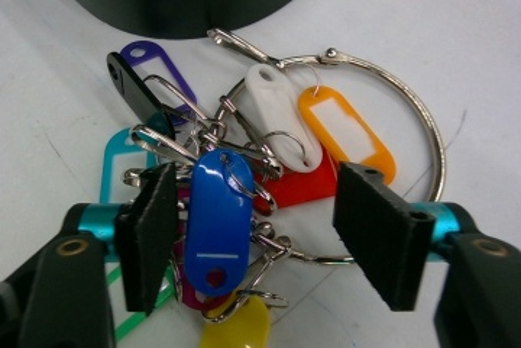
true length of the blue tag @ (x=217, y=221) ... 4.8 cm
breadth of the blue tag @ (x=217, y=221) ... 2.0 cm
